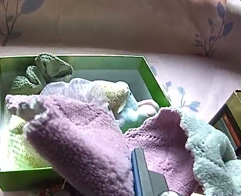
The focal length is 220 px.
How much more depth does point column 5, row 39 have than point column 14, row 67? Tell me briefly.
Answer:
129 mm.
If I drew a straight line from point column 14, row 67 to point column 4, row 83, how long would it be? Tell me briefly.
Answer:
34 mm or so.
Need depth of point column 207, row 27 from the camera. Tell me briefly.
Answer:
618 mm from the camera.
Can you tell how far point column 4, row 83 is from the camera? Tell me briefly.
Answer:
The camera is 339 mm from point column 4, row 83.
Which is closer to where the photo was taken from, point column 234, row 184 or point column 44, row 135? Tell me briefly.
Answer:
Point column 44, row 135 is in front.
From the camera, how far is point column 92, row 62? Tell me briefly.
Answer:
Looks like 391 mm.
